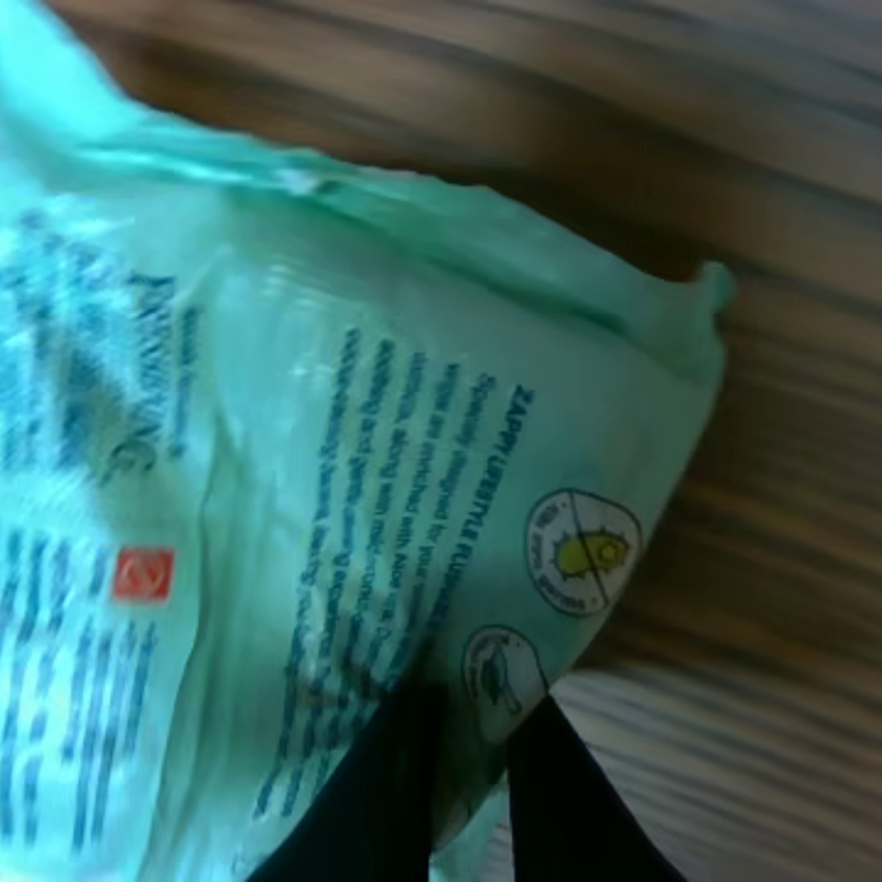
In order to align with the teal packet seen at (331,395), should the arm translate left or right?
left

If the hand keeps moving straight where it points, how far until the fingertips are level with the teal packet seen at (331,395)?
11 mm

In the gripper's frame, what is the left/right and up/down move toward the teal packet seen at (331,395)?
16 mm to the left and 38 mm up

